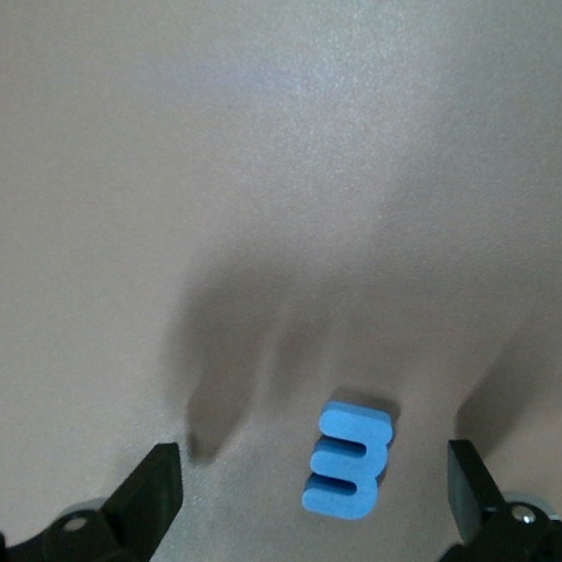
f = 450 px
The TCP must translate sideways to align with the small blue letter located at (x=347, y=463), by 0.01 meters to the right.
